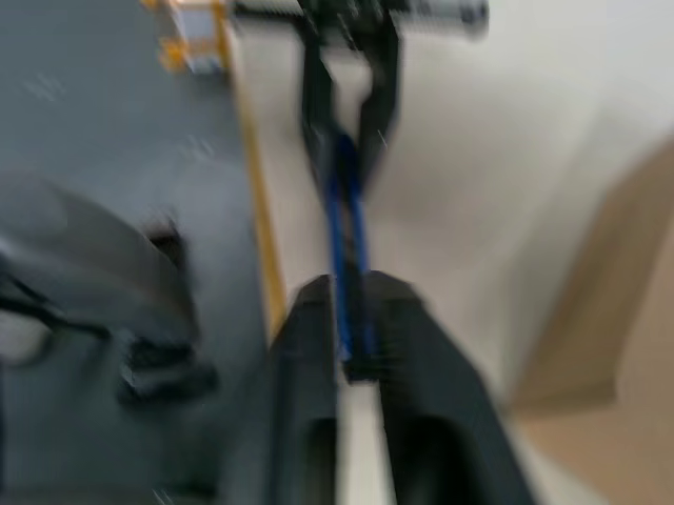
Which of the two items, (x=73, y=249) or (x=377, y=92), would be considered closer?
(x=377, y=92)

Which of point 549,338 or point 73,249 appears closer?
point 549,338

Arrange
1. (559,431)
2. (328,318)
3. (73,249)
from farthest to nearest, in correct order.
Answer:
1. (73,249)
2. (559,431)
3. (328,318)

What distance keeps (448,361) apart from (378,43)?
0.155 metres

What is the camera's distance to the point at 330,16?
177 mm

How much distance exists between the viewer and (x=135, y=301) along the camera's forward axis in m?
0.396

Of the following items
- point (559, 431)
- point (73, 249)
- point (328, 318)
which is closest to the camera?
point (328, 318)

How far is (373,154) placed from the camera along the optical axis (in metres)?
0.167

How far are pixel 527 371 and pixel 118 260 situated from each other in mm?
341

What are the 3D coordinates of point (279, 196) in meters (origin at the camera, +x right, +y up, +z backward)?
(-0.021, 0.022, -0.169)

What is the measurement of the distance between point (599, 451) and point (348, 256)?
0.100 metres

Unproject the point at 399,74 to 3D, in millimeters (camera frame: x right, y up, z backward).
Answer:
(29, 73, -172)

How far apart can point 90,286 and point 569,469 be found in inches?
13.88

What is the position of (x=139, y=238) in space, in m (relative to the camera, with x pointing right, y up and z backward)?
(-0.190, 0.013, -0.414)

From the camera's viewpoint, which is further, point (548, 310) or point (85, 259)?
point (85, 259)

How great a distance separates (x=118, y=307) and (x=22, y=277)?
3.75 inches

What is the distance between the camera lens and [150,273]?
407 millimetres

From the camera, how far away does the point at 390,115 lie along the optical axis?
0.551 ft

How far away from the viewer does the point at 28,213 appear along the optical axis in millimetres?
295

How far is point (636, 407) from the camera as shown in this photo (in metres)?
0.107

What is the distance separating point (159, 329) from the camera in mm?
476

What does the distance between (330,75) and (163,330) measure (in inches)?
16.04

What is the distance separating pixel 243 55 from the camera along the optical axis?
20.5cm
